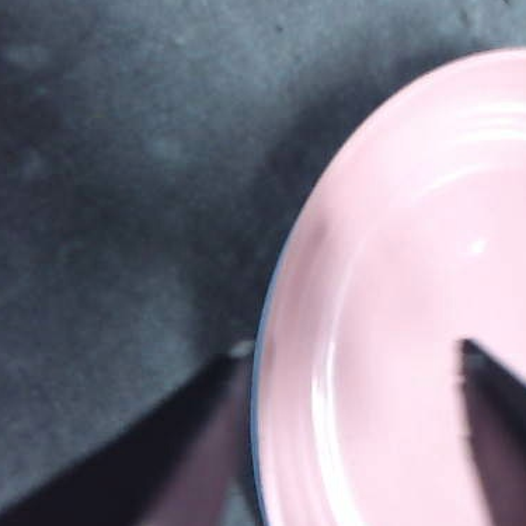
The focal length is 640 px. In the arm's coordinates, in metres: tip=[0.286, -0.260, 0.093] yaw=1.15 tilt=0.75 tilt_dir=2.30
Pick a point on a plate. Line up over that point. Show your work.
Plate: at (354, 349)
Going straight down, the gripper lands at: (292, 376)
Error right in the image ≈ 0.022 m
Error up in the image ≈ 0.009 m
Image right, in the arm's axes = (cos(yaw), sin(yaw)) = (cos(1.15), sin(1.15)) = (0.408, 0.913)
Image up, in the arm's axes = (-sin(yaw), cos(yaw)) = (-0.913, 0.408)
Move = error right * image right + error up * image up = 0.022 * (0.408, 0.913) + 0.009 * (-0.913, 0.408) = (0.001, 0.024) m
Target = tip + move = (0.286, -0.260) + (0.001, 0.024) = (0.287, -0.236) m
Length of the move = sqrt(0.001^2 + 0.024^2) = 0.024 m
Lined up to begin with (within 0.02 m)? 0.024 >= 0.02, so no
